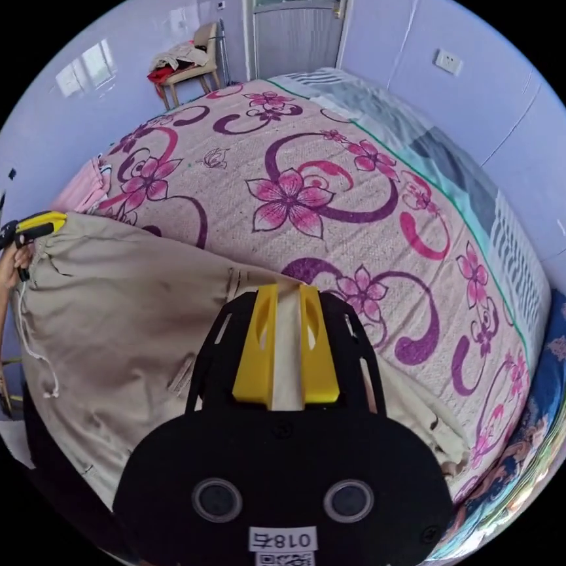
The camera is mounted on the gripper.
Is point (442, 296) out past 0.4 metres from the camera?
no
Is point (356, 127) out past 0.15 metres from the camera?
yes
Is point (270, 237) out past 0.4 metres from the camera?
no
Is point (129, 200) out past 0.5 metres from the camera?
no
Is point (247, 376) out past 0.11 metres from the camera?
no
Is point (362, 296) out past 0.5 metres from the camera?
no
